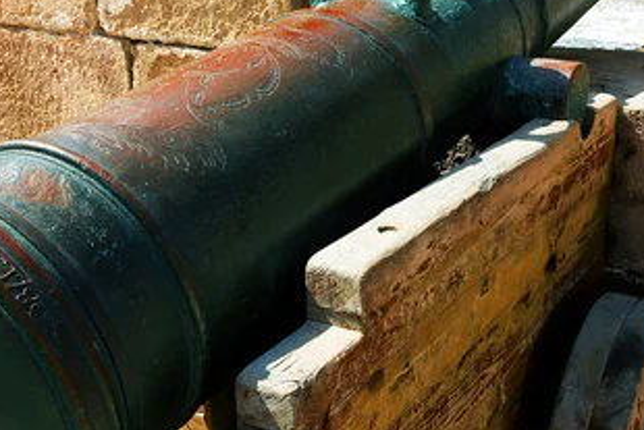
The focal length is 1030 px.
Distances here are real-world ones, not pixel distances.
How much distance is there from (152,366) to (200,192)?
1.11 ft

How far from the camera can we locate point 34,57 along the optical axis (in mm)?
4612

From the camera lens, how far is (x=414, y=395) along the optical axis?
2203 millimetres

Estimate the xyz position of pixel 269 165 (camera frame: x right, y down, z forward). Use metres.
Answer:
(-0.11, -0.10, 2.03)

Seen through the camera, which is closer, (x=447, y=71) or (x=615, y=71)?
(x=447, y=71)

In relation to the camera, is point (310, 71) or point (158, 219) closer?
point (158, 219)

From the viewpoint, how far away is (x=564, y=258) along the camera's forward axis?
305 centimetres

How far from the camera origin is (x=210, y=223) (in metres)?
1.89

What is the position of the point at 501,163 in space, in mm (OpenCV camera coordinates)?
(421, -122, 2419)

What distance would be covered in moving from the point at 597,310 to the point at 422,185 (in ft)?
2.56

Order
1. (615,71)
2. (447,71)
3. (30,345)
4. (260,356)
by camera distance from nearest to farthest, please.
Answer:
(30,345) → (260,356) → (447,71) → (615,71)

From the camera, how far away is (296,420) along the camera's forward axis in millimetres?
1767

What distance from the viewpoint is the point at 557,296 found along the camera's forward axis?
10.0ft

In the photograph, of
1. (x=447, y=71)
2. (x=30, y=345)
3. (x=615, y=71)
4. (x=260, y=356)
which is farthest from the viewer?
(x=615, y=71)

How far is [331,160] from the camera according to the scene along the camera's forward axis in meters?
2.16

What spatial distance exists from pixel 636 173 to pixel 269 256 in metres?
1.72

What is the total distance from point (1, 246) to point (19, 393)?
0.24 m

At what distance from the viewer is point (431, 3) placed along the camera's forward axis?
261cm

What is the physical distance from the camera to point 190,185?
1890 mm

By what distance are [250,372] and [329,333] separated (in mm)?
186

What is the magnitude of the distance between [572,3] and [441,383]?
4.81 ft

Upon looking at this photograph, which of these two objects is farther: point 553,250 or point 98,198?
point 553,250

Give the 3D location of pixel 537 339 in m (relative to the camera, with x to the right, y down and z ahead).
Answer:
(0.61, 0.35, 2.95)
